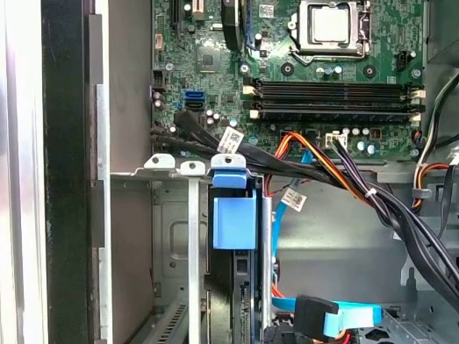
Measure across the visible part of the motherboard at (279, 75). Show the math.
Physical span ≈ 24.1 cm
Edge pixels: (153, 75), (421, 75)
Span in the image = 421 − 153 = 268 px
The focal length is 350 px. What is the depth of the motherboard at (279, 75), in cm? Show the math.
Distance from the camera = focal length × physical span / span in the image = 350 × 24.1 / 268 = 31.5 cm
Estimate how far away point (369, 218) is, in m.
0.338
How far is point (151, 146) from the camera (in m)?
0.304
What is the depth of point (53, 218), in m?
0.154
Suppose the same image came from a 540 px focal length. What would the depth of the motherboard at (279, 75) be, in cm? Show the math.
Distance from the camera = focal length × physical span / span in the image = 540 × 24.1 / 268 = 48.6 cm
